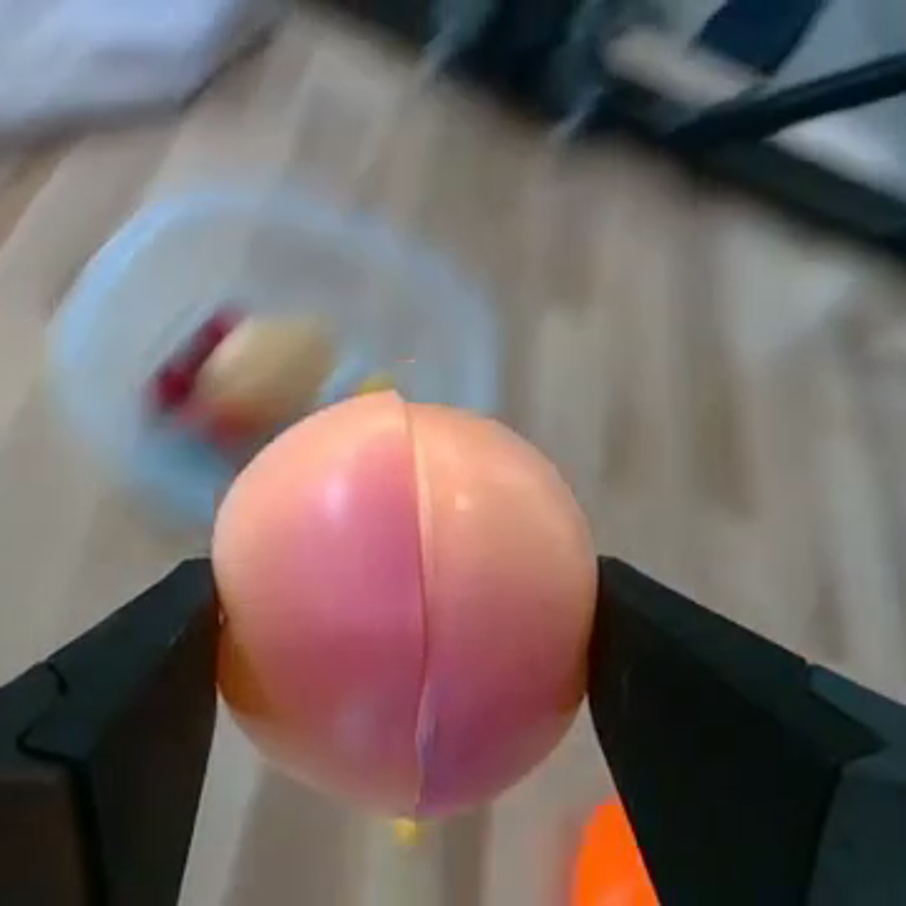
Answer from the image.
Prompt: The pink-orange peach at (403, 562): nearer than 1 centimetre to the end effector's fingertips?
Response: Nope

